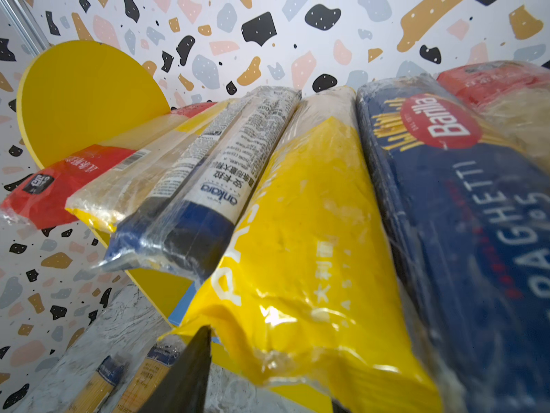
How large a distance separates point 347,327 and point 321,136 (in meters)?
0.12

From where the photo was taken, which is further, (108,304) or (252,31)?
(108,304)

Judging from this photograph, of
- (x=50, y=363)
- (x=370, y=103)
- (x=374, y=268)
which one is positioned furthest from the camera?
(x=50, y=363)

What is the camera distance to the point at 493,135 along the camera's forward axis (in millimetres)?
115

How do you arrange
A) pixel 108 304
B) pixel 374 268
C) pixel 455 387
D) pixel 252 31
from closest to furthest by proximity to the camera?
1. pixel 455 387
2. pixel 374 268
3. pixel 252 31
4. pixel 108 304

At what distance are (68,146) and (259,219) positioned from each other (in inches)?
11.53

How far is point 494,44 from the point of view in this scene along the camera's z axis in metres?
0.28

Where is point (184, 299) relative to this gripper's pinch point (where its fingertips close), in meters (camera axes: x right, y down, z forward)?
(-0.174, 0.119, 0.352)

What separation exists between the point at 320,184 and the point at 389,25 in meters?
0.32

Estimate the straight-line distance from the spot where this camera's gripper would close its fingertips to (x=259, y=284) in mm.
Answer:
28

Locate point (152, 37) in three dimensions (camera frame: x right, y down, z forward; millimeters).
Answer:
(-234, -301, 430)

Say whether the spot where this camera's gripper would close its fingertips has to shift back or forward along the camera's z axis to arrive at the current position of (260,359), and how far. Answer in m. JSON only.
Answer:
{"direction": "back", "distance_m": 0.020}

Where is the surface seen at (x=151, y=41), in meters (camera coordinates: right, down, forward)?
(-0.238, -0.297, 0.434)

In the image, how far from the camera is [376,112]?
186 mm

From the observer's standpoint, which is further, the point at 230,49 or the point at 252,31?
the point at 230,49

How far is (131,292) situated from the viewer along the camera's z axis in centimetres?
67.7

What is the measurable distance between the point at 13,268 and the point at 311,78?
760 millimetres

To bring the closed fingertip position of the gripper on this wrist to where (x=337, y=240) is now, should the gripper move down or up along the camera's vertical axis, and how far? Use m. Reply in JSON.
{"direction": "up", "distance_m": 0.037}

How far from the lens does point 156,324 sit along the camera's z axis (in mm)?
584

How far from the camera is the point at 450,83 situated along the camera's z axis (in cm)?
22.8

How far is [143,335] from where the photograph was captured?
56.6cm

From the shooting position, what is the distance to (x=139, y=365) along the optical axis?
512mm

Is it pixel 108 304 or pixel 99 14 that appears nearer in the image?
pixel 99 14

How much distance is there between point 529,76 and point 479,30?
0.481 ft

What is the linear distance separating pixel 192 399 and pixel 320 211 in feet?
0.25

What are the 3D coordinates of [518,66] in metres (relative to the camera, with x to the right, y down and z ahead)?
(0.211, -0.114, 0.206)

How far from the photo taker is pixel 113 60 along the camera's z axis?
302mm
